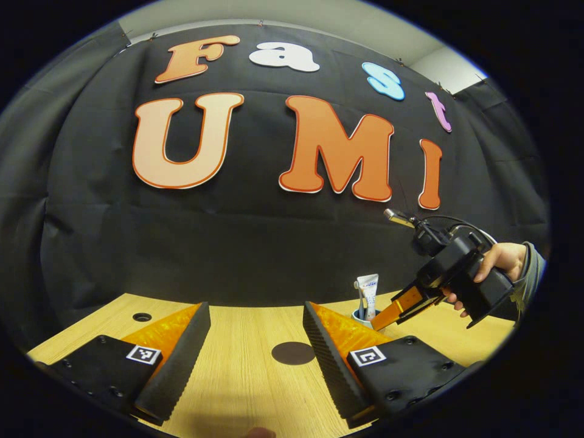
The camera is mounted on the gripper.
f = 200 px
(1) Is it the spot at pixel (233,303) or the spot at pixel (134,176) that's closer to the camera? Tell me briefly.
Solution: Closer: the spot at pixel (134,176)
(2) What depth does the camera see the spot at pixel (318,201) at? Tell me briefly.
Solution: Maybe 0.517 m.
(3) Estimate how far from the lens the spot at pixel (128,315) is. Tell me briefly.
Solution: About 0.328 m.
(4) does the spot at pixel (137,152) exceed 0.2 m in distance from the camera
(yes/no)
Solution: yes
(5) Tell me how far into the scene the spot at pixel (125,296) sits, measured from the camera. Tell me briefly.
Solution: 0.410 m from the camera.
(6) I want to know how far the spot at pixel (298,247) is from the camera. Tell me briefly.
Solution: Its depth is about 0.530 m.
